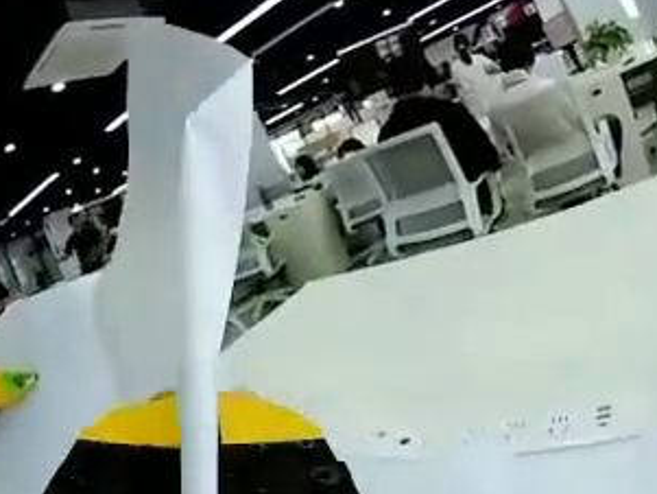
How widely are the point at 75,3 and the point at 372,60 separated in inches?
82.07

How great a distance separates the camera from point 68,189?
4544mm

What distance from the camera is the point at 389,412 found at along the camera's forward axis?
0.50m

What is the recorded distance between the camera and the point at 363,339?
2.369 feet

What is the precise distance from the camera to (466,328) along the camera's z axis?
609 mm

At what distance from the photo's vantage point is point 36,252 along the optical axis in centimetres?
429.9

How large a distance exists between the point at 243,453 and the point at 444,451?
0.36 m

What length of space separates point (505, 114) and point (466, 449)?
1.97 metres

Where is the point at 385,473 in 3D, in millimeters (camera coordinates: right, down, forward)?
(65, 211, 396)

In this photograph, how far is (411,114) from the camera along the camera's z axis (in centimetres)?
205.7

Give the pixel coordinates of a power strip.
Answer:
(566, 425)

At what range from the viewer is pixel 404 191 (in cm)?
216.5

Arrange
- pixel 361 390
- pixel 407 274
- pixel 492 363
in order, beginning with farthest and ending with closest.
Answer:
pixel 407 274 > pixel 361 390 > pixel 492 363

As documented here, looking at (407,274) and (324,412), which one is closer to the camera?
(324,412)

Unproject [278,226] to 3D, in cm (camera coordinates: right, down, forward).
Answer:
(-41.3, -17.1, 377.3)

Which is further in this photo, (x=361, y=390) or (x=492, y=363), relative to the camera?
(x=361, y=390)

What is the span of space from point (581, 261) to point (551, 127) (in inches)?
65.93

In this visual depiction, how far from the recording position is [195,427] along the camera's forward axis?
0.291ft
